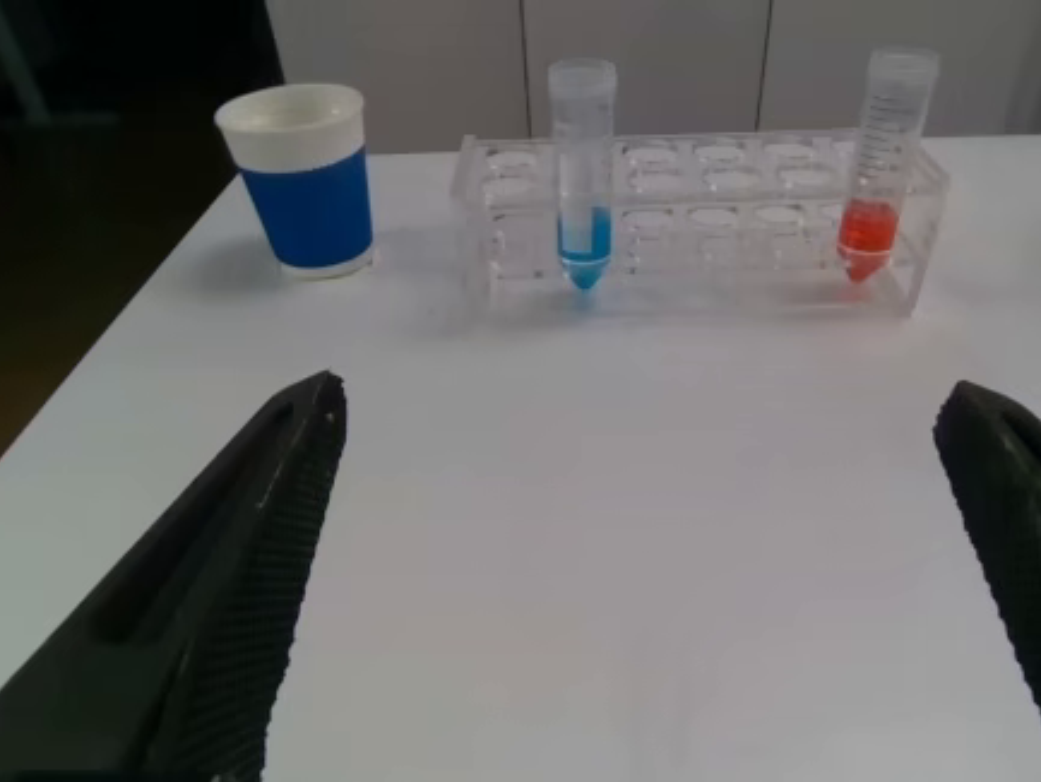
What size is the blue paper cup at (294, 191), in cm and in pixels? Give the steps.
True size ≈ 10.8 cm
Opposite edges: (286, 85), (301, 274)
Apparent size = √((301 - 286)² + (274 - 85)²) = 190 px
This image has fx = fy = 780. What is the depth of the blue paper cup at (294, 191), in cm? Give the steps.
Distance from the camera = focal length · true size / apparent size = 780 · 10.8 / 190 = 44.3 cm
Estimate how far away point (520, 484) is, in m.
0.324
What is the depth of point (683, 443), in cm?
34.1
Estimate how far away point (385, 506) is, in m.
0.318
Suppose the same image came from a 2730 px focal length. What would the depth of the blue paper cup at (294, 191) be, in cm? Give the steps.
Distance from the camera = focal length · true size / apparent size = 2730 · 10.8 / 190 = 155.2 cm
